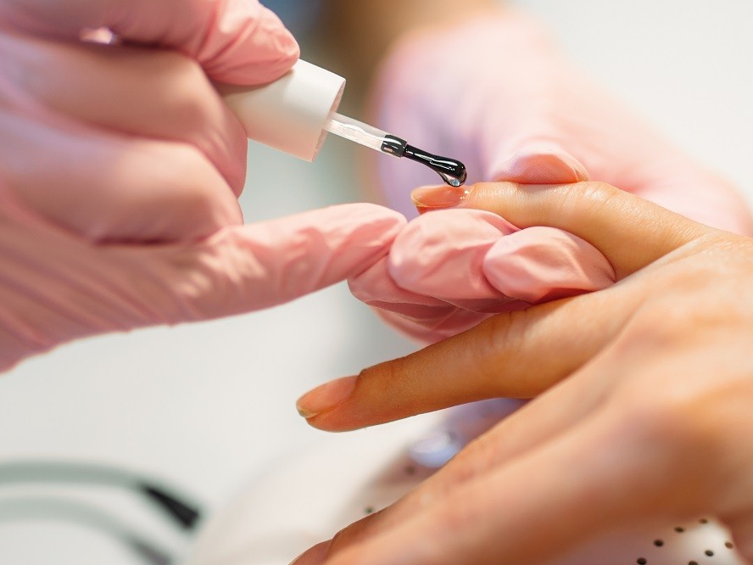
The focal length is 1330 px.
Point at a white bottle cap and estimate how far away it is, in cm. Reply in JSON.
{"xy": [289, 109], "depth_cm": 32.1}
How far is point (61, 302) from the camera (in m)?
0.297
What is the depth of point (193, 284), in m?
0.306
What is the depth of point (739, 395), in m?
0.282
